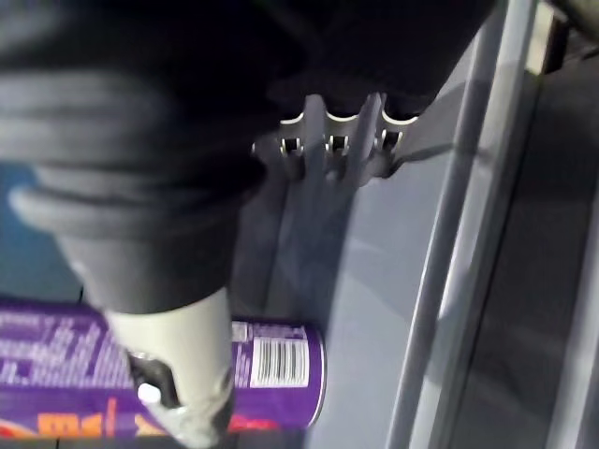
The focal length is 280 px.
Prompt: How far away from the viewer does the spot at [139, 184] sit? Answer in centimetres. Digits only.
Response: 4.7

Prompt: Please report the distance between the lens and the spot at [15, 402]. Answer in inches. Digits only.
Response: 4.5

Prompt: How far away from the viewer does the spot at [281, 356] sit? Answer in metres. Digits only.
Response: 0.166

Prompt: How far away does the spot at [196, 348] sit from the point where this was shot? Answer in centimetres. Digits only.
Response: 7.0

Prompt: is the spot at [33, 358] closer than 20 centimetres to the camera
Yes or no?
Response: yes

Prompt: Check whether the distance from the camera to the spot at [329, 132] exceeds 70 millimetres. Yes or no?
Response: yes

